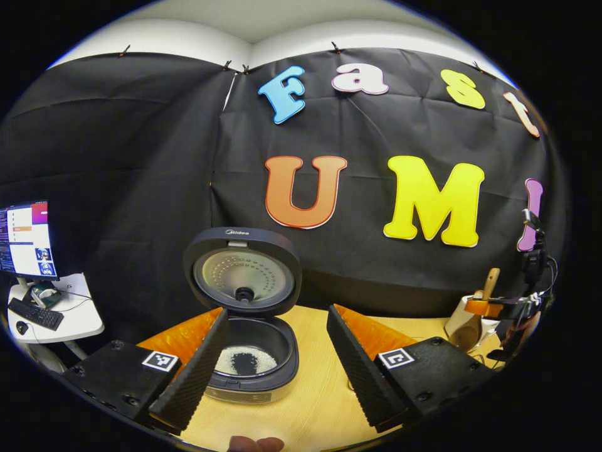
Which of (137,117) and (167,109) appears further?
(167,109)

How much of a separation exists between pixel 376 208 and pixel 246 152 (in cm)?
59.8

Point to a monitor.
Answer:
(22, 239)

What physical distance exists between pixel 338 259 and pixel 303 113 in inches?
25.72

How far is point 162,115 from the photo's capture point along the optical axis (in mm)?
578

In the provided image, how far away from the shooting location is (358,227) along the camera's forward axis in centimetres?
63.0

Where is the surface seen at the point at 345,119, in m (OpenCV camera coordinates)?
(0.174, -0.437, 0.616)

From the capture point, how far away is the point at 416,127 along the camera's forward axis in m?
0.49

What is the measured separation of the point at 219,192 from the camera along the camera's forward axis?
821mm

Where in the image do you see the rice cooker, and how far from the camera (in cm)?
(249, 314), 38.2 cm

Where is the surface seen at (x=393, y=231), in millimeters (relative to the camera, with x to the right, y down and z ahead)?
(295, 21, 583)

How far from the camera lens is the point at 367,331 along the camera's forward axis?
102 millimetres

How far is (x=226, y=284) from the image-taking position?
0.36 meters

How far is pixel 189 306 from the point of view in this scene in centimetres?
81.0

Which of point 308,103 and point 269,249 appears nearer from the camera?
point 269,249

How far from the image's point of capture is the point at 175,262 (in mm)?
749

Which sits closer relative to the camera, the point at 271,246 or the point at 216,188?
the point at 271,246

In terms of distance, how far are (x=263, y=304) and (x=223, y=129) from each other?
89.8 cm

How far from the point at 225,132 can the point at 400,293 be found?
42.44 inches
